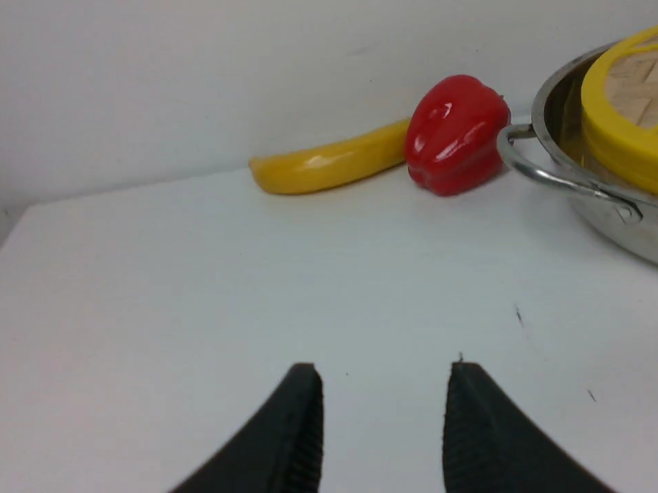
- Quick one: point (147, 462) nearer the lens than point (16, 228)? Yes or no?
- Yes
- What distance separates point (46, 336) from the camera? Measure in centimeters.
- That's 43.2 cm.
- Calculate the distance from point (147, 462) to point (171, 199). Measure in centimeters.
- ~28.4 cm
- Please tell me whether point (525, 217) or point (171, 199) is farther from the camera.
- Point (171, 199), by depth.
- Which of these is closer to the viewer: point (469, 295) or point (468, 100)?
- point (469, 295)
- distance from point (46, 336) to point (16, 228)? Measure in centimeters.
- About 17.6 cm.
